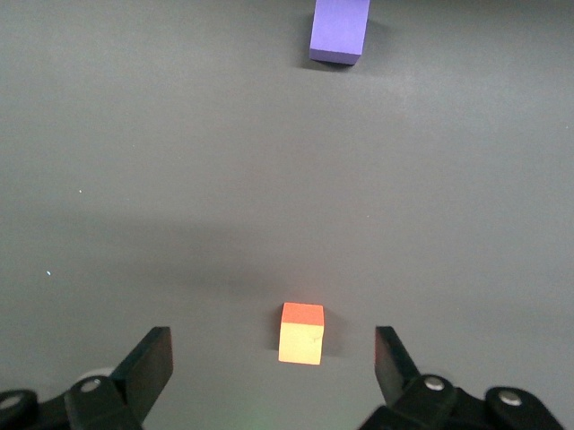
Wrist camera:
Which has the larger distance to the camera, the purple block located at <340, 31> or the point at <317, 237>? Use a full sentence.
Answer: As for the purple block located at <340, 31> and the point at <317, 237>, the farther away is the point at <317, 237>.
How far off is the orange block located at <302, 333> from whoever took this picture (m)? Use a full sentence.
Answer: Along the camera's viewing axis, the orange block located at <302, 333> is 0.481 m out.
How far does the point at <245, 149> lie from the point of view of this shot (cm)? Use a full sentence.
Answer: From the lens, the point at <245, 149> is about 49.1 cm away.
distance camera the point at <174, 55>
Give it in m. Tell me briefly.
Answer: The depth of the point at <174, 55> is 0.470 m.
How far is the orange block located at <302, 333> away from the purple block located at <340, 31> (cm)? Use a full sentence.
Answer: A string stretched from the orange block located at <302, 333> to the purple block located at <340, 31> would measure 38.8 cm.
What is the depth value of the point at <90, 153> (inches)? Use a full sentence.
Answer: Looking through the camera, the point at <90, 153> is about 20.0 in away.
